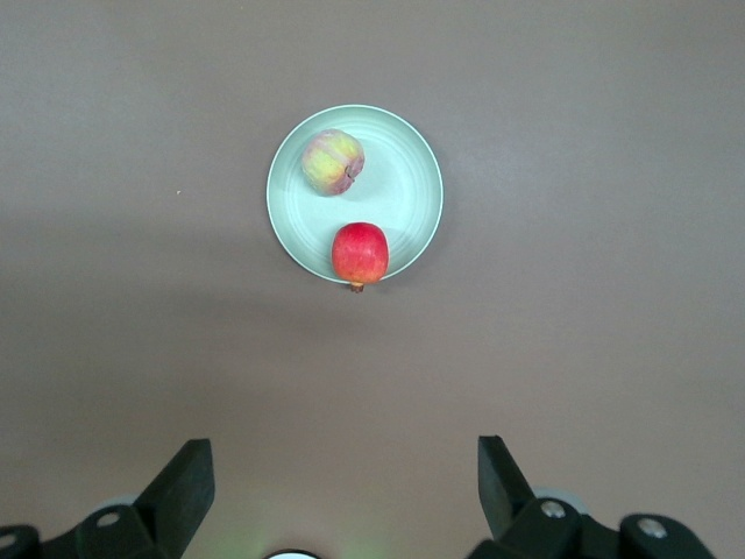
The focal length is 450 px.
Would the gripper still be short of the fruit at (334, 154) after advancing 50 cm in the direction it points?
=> no
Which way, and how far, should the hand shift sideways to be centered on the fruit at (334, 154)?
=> left by 3 cm
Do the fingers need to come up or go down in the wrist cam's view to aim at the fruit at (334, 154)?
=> up
